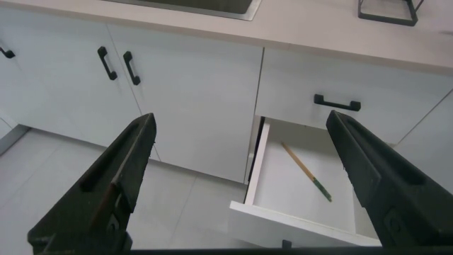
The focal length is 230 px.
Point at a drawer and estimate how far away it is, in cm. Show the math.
Location: (398, 94)
Edge pixels: (260, 84), (428, 111)
Span in the image = √((428 - 260)² + (111 - 84)²) = 170 px
Real span ≈ 37.9 cm
Distance from the camera = focal length · real span / span in the image = 230 · 37.9 / 170 = 51.3 cm
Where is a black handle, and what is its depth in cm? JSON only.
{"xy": [354, 106], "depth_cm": 53.3}
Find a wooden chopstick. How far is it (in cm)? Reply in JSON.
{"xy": [299, 163], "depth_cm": 76.9}
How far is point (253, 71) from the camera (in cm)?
55.8
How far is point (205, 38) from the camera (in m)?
0.520
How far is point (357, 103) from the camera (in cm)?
53.3
